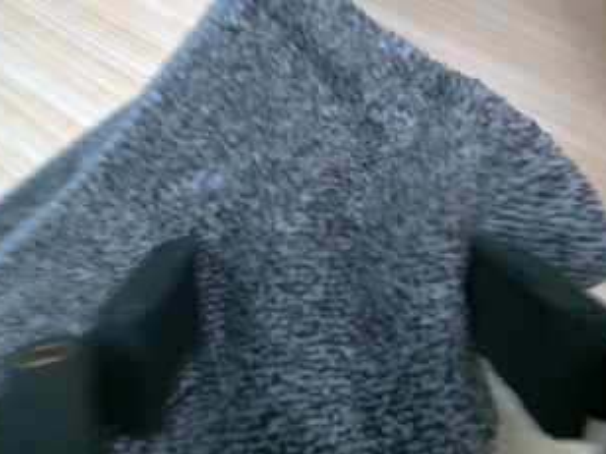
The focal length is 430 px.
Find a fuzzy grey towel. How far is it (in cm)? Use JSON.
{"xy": [321, 256], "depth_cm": 10.2}
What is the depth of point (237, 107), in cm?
12.1
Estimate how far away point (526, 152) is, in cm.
9.4
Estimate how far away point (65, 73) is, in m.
0.159
